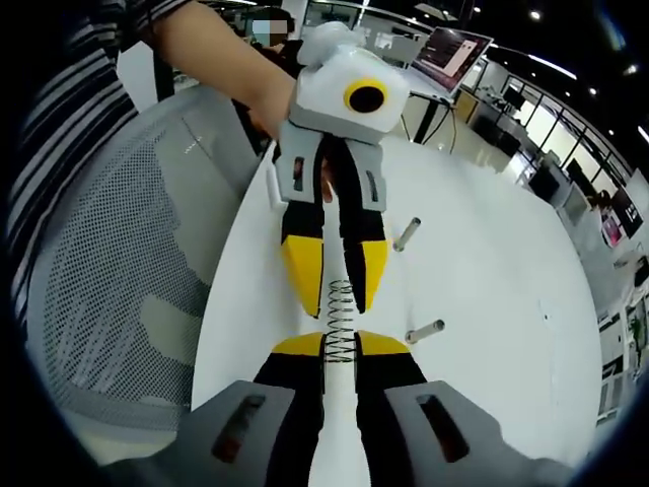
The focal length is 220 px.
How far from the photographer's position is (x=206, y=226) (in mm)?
256

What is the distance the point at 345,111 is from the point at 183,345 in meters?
0.295

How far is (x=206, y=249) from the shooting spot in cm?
25.5

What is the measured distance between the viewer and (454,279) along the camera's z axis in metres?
0.275

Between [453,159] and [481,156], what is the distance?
10.548 feet

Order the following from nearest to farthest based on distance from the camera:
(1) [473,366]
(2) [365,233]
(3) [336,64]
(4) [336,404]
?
(3) [336,64] < (2) [365,233] < (4) [336,404] < (1) [473,366]

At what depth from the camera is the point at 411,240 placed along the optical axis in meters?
0.302

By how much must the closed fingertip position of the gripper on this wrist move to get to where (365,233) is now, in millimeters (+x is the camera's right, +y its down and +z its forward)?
(17, -66, 16)

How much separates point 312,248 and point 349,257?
3.2 cm

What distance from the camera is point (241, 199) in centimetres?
31.6

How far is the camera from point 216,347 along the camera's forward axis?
17.3 cm

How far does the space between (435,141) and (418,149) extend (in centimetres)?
254.9

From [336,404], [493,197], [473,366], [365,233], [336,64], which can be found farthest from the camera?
[493,197]

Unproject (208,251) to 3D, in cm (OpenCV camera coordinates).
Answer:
(-17.1, 1.4, 25.8)

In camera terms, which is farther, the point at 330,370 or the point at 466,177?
the point at 466,177

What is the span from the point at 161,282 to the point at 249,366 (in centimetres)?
14.1

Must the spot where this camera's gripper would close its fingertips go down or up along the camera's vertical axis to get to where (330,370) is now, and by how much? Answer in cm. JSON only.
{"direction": "down", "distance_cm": 6.6}

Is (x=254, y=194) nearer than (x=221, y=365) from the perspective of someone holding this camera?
No

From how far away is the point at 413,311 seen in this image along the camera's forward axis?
23.5cm

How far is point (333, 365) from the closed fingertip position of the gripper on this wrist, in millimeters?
87

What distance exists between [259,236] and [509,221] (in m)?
0.567

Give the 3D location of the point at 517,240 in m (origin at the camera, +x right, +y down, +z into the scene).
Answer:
(0.443, 0.001, 0.375)

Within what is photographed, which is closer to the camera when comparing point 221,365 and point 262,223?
point 221,365

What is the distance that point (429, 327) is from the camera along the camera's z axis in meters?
0.177

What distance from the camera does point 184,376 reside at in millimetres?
170

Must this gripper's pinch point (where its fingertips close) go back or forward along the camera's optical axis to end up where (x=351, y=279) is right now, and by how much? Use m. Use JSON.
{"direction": "forward", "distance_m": 0.020}

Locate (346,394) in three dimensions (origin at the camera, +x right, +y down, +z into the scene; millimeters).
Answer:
(13, 150, 170)
